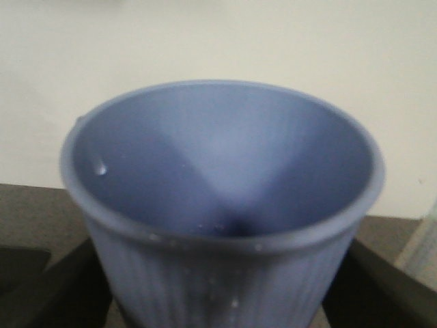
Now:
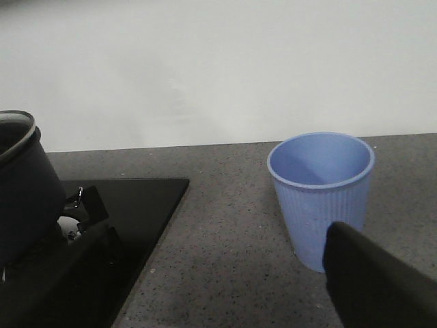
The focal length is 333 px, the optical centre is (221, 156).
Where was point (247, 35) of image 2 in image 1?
[152, 81]
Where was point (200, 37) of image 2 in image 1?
[91, 69]
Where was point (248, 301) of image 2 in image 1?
out of view
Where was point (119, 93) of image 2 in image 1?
out of view
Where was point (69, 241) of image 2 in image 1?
out of view
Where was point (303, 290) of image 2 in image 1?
out of view
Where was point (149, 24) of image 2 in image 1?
[18, 35]
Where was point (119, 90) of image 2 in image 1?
out of view
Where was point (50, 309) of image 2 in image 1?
on the gripper
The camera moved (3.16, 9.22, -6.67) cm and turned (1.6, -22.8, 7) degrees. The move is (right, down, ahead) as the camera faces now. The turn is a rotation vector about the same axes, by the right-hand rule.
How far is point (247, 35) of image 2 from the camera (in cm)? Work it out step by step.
In image 1: (152, 81)
Lens distortion: small
Corrected for the turn = (152, 81) rotated by (-1.6, 22.8, -7) degrees = (278, 92)
Shift in y = 92 - 35 = 57 px
Pixels from centre = 92 - 156 = -64 px
Depth = (focal length × move down - pixels from centre × move ahead) / shift = (333 × 9.22 - (-64) × (-6.67)) / 57 = (3070.26 - 426.88) / 57 = 2643.38 / 57 = 46.4 cm
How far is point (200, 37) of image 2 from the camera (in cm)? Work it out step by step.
In image 1: (91, 69)
Lens distortion: small
Corrected for the turn = (91, 69) rotated by (-1.6, 22.8, -7) degrees = (221, 92)
Shift in y = 92 - 37 = 55 px
Pixels from centre = 92 - 156 = -64 px
Depth = (focal length × move down - pixels from centre × move ahead) / shift = (333 × 9.22 - (-64) × (-6.67)) / 55 = (3070.26 - 426.88) / 55 = 2643.38 / 55 = 48.1 cm
